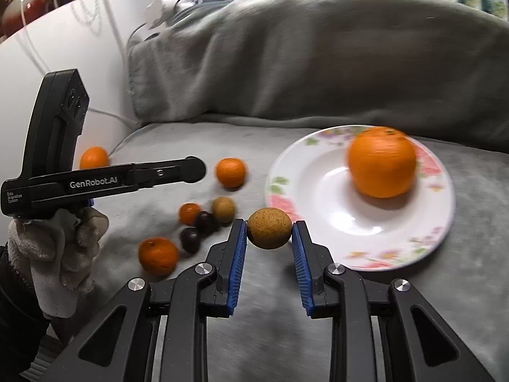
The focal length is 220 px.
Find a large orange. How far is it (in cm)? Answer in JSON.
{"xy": [382, 160], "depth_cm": 16.8}
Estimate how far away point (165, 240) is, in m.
0.193
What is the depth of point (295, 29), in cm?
23.9
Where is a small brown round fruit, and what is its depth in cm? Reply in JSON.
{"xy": [268, 225], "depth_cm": 11.7}
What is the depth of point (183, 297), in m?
0.061
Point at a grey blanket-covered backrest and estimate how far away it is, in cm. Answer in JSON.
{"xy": [292, 55], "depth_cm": 26.4}
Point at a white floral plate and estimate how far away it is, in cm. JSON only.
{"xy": [366, 233], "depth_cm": 17.7}
